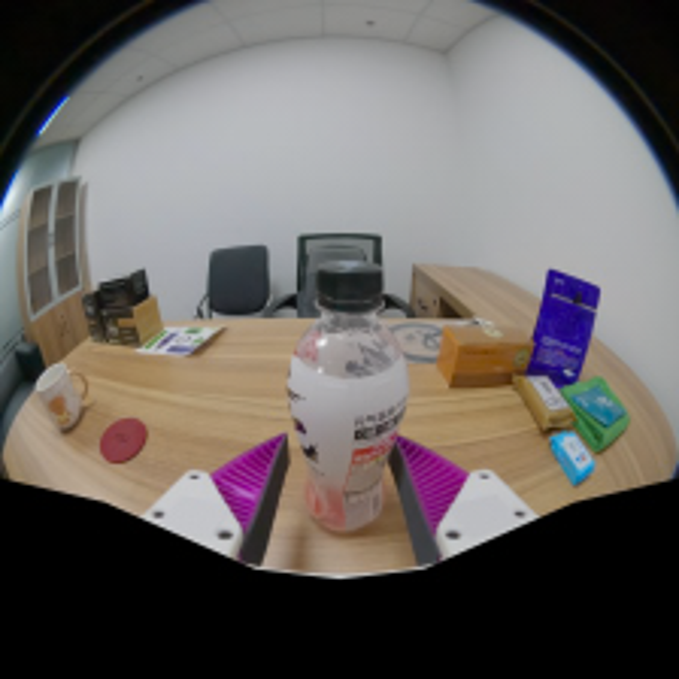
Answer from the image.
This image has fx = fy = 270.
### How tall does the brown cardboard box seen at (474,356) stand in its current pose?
3.0 inches

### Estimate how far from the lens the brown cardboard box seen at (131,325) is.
18.0 inches

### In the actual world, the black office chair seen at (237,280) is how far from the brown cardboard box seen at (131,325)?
38.4 inches

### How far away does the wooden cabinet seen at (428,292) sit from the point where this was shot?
42.3 inches

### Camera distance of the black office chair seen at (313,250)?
44.7 inches

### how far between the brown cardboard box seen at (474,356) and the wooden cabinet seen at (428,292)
30.9 inches

